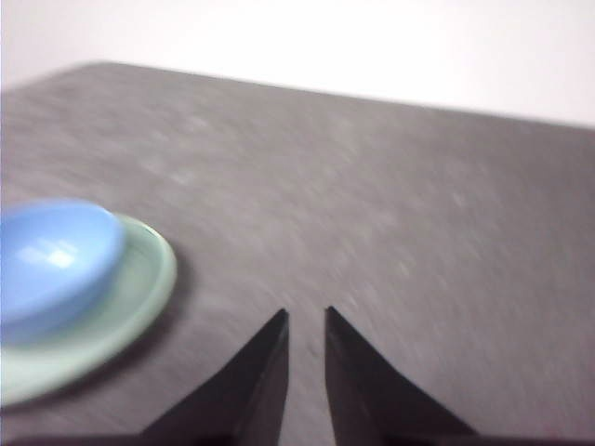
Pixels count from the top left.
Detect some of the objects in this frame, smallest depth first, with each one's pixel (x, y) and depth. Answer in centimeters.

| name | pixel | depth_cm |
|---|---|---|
| green plate | [145, 279] | 34.8 |
| blue bowl | [59, 258] | 36.2 |

